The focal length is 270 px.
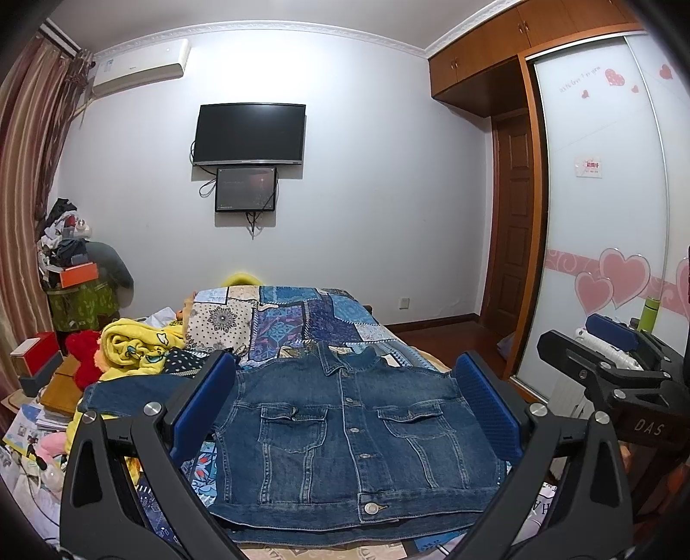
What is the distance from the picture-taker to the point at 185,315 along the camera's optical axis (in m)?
0.777

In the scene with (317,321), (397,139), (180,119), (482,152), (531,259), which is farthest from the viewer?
(482,152)

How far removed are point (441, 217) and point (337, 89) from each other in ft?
4.409

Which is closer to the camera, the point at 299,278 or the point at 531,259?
the point at 531,259

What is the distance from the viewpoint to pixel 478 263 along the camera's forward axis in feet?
7.768

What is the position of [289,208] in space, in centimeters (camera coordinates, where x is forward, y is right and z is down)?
(172.4, -37.8, -47.0)

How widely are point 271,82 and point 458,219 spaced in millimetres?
1907

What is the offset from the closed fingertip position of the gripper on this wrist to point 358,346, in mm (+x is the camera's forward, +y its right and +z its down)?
(730, 44, 193)

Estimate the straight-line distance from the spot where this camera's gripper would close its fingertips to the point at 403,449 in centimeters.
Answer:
31.4

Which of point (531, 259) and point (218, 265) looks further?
point (218, 265)

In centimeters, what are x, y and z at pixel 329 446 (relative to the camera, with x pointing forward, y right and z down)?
(36.4, -2.6, 27.1)

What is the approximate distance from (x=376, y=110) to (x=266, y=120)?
0.838 m

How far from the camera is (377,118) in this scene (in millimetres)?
1749

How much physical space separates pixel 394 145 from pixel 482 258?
4.508 feet

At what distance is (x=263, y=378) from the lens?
568 mm

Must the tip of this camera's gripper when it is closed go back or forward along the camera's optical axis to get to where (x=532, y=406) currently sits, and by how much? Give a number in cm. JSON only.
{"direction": "back", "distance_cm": 6.5}

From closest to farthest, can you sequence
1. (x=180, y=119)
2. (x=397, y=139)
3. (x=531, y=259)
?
(x=531, y=259) → (x=180, y=119) → (x=397, y=139)

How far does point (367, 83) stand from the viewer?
1.654 metres

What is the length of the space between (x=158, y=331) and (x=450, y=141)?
7.984 ft

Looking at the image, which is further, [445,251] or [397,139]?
[445,251]

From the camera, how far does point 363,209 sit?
1888 millimetres

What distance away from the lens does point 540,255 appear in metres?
1.110

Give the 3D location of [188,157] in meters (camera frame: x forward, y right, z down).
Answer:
(1.417, -1.053, -0.814)

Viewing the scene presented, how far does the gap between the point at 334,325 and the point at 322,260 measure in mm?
972

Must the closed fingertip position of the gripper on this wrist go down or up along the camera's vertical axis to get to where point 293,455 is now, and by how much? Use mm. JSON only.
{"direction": "down", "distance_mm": 223}

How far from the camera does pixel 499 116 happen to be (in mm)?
1846

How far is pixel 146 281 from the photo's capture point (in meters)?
1.491
